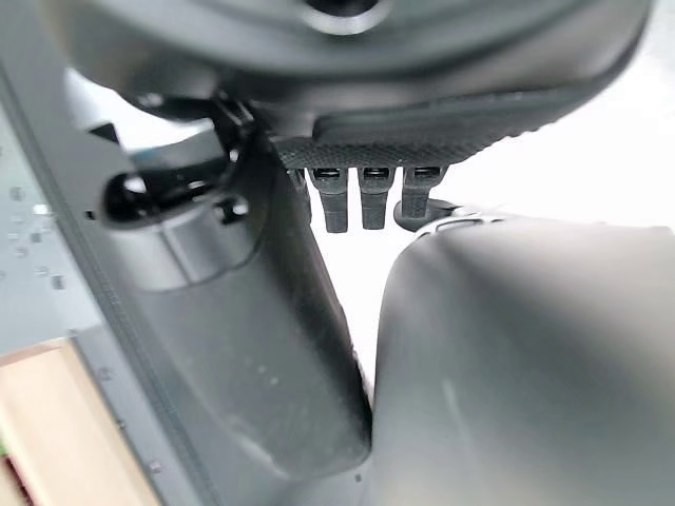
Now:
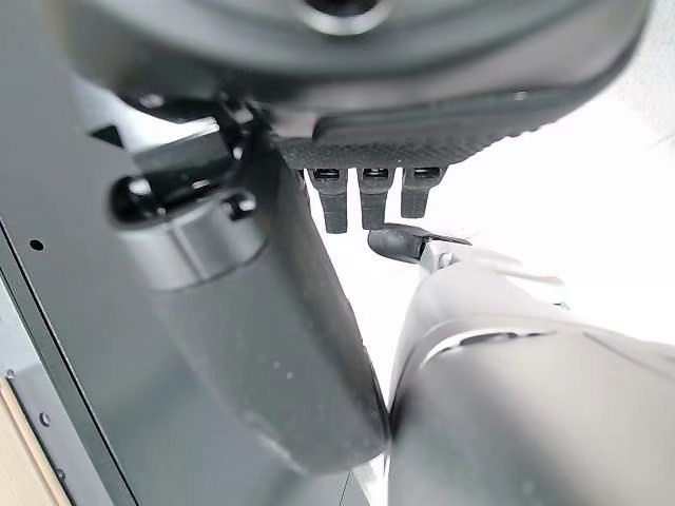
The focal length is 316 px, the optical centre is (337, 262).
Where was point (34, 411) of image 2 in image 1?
[95, 366]
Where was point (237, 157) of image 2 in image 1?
on the gripper
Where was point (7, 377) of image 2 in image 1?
[70, 336]
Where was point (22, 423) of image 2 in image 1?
[86, 377]
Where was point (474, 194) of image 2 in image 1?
[502, 163]
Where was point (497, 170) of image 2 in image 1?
hidden
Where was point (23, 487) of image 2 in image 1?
[87, 437]
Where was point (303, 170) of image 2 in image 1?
on the gripper
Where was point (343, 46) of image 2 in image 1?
on the gripper
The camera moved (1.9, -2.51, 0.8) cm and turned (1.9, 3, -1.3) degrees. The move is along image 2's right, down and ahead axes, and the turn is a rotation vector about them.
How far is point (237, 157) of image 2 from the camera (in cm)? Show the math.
Match in image 1: it moves with the camera, so can't triangulate
Estimated depth ≈ 5.9 cm
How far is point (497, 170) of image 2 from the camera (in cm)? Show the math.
Match in image 1: hidden, so can't triangulate
Estimated depth ≈ 54.6 cm
